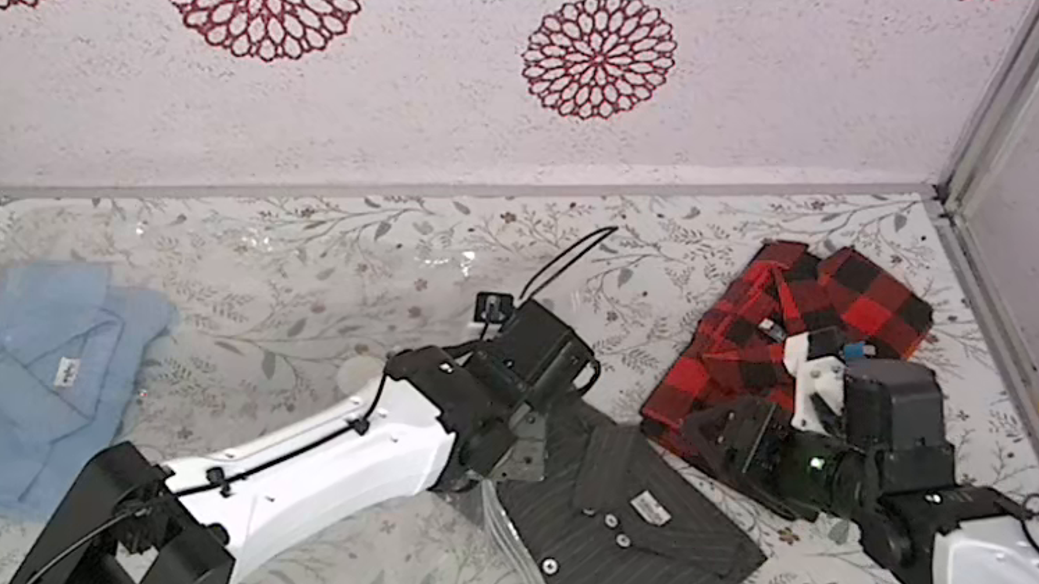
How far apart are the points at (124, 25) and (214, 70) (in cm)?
10.6
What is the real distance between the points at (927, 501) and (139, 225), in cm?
87.2
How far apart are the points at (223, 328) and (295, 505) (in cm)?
59.8
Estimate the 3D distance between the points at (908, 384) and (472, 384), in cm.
29.4
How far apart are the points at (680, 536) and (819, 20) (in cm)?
57.3
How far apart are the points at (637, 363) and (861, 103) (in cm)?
41.8
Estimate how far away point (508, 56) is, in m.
1.146
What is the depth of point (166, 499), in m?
0.512
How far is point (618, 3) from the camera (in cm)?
109.0
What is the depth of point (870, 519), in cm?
67.7
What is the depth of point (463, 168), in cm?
126.3
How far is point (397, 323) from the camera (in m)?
1.121
